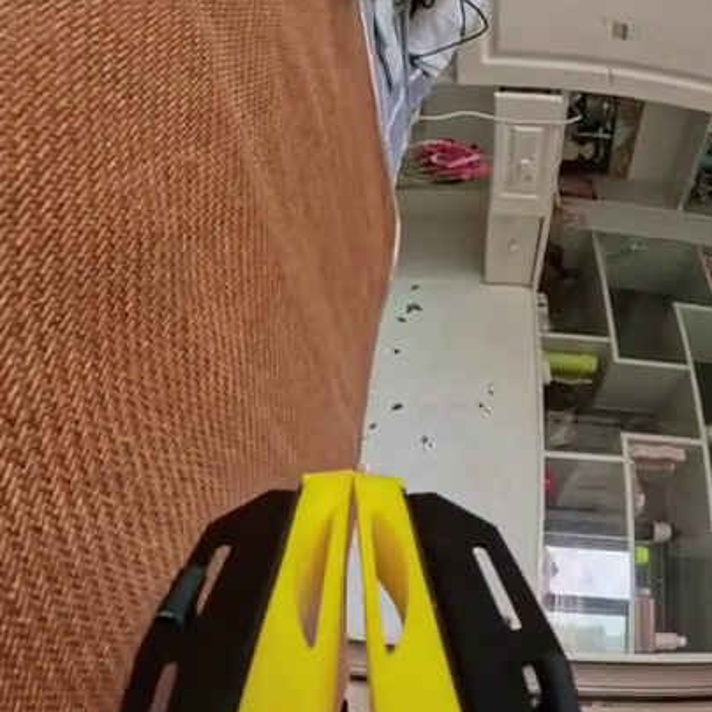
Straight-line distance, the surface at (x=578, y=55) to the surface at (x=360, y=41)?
43.4 inches

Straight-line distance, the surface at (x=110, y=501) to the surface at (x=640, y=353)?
111.0 inches

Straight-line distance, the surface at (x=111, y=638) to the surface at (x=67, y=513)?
2.5 inches

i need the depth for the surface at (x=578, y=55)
53.9 inches

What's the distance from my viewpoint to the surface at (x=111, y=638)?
6.9 inches

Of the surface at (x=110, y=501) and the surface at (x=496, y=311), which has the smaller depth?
the surface at (x=110, y=501)

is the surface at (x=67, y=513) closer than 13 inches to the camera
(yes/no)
yes

